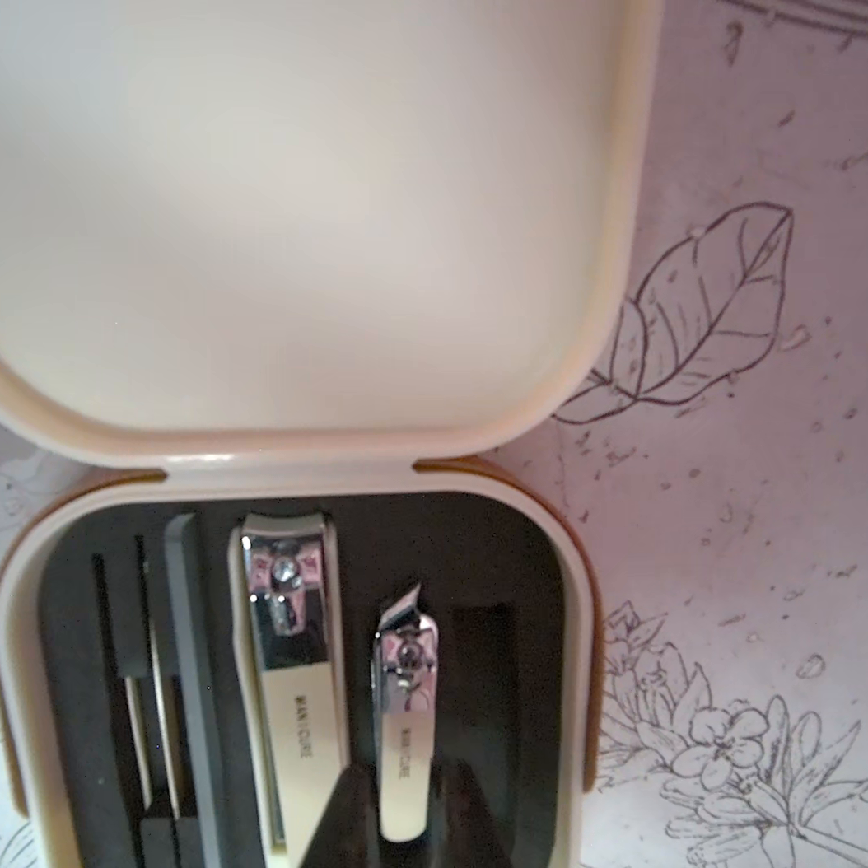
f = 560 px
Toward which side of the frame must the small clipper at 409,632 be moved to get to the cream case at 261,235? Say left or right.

left

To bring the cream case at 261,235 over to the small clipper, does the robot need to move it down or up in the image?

down

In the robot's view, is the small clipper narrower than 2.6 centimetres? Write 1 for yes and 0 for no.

1

